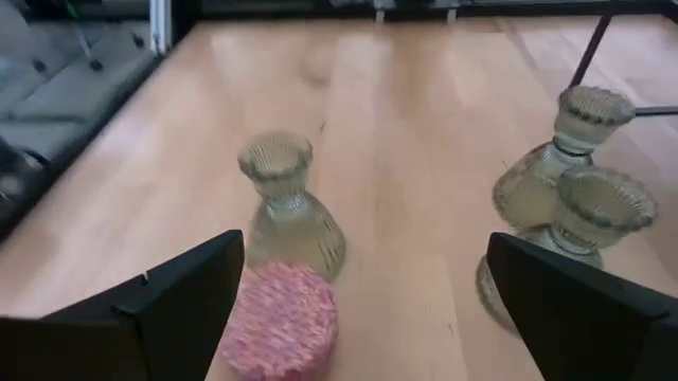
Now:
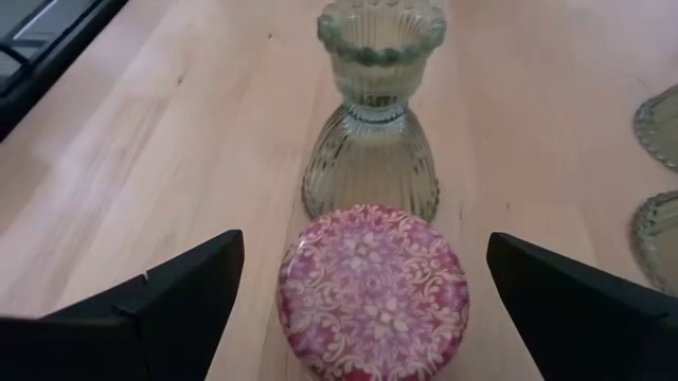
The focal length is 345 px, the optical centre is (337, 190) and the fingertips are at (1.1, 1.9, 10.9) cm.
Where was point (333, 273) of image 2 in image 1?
[251, 307]
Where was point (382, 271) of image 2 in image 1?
[283, 304]
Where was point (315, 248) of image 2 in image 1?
[243, 292]
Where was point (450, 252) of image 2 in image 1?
[328, 290]
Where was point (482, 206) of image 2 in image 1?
[378, 258]
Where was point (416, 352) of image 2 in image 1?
[297, 354]
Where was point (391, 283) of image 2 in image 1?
[287, 311]
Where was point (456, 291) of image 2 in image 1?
[327, 315]
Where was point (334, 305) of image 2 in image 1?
[249, 327]
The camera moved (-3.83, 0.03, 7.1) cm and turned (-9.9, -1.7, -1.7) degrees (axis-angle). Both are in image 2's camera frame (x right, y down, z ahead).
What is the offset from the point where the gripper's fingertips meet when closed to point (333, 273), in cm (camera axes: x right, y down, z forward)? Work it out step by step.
In image 1: (251, 307)
Lens distortion: small
Corrected for the turn = (251, 307) rotated by (9.9, 1.7, 1.7) degrees = (263, 241)
Disparity in x = 263 - 333 = -70 px
Pixels from centre = 263 - 337 = -74 px
Depth = (focal length * move right - pixels from centre * move ahead) / disparity = (345 * (-3.83) - (-74) * 7.1) / (-70) = (-1321.35 - (-525.4)) / (-70) = -795.95 / (-70) = 11.4 cm
Right of the camera = (x - centre x) * depth / focal length = (333 - 337) * 11.4 / 345 = -0.1 cm
Down from the camera = (y - centre y) * depth / focal length = (273 - 190) * 11.4 / 345 = 2.7 cm
From the fingertips = (right, down, depth) - fingertips = (-0.1, 2.7, 11.4) - (1.1, 1.9, 10.9) = (-1.2, 0.8, 0.5) cm
If I closed now, would that point be between the fingertips? maybe
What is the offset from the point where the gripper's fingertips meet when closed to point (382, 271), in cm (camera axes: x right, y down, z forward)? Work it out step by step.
In image 1: (283, 304)
Lens distortion: small
Corrected for the turn = (283, 304) rotated by (9.9, 1.7, 1.7) degrees = (293, 239)
Disparity in x = 293 - 382 = -89 px
Pixels from centre = 293 - 337 = -44 px
Depth = (focal length * move right - pixels from centre * move ahead) / disparity = (345 * (-3.83) - (-44) * 7.1) / (-89) = (-1321.35 - (-312.4)) / (-89) = -1008.95 / (-89) = 11.3 cm
Right of the camera = (x - centre x) * depth / focal length = (382 - 337) * 11.3 / 345 = 1.5 cm
Down from the camera = (y - centre y) * depth / focal length = (271 - 190) * 11.3 / 345 = 2.7 cm
From the fingertips = (right, down, depth) - fingertips = (1.5, 2.7, 11.3) - (1.1, 1.9, 10.9) = (0.4, 0.8, 0.4) cm
If I closed now, would that point be between the fingertips? yes
